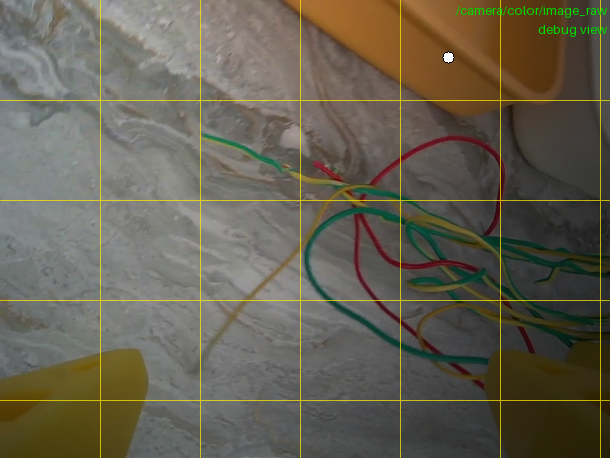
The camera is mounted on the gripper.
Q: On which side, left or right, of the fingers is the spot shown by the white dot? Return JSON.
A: {"value": "right"}
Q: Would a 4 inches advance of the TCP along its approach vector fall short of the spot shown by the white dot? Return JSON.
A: {"value": true}
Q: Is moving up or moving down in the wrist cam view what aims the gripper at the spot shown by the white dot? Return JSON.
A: {"value": "up"}
